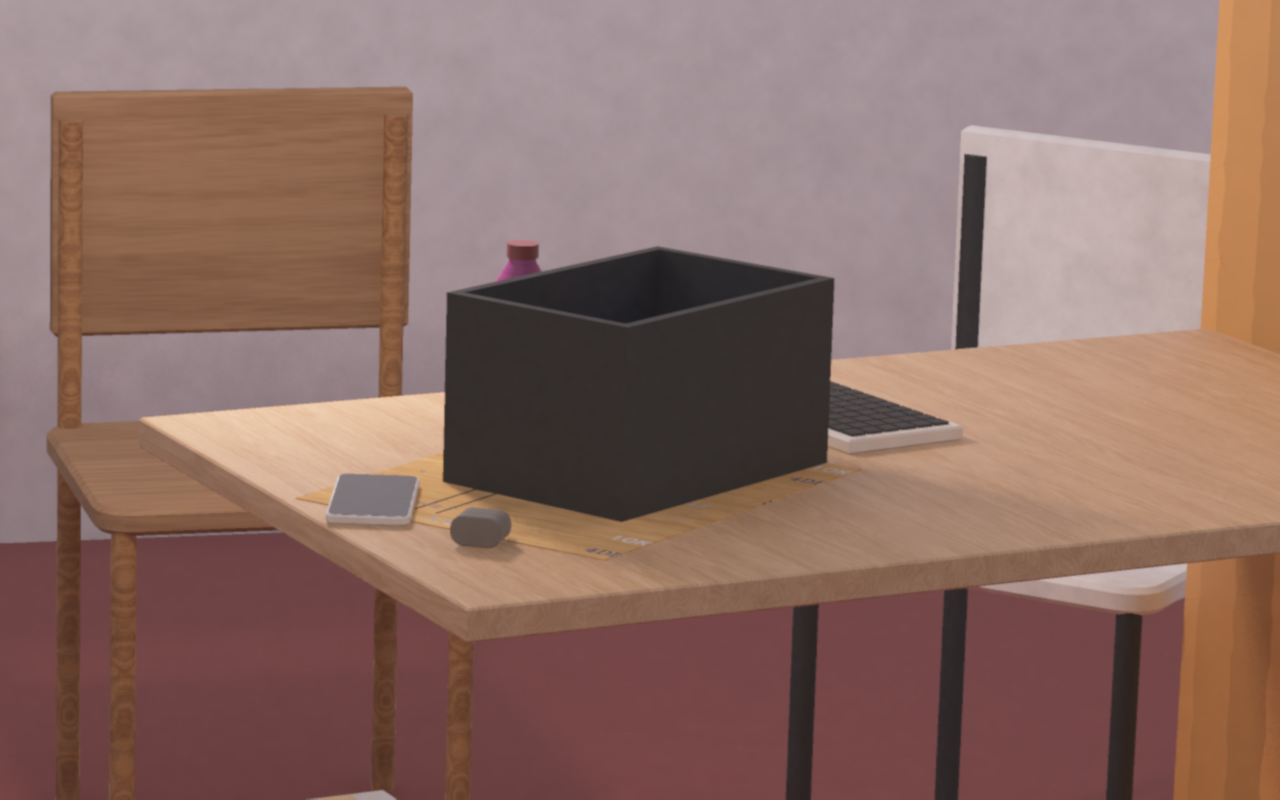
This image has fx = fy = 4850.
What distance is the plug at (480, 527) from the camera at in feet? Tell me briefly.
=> The depth is 13.2 ft.
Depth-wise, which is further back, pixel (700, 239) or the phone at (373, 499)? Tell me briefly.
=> My answer is pixel (700, 239).
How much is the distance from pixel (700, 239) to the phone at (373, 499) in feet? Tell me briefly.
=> They're about 9.7 ft apart.
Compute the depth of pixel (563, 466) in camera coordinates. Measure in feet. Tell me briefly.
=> Estimated at 13.7 ft.
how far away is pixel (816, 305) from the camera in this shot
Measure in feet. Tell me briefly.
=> 14.2 ft or so.
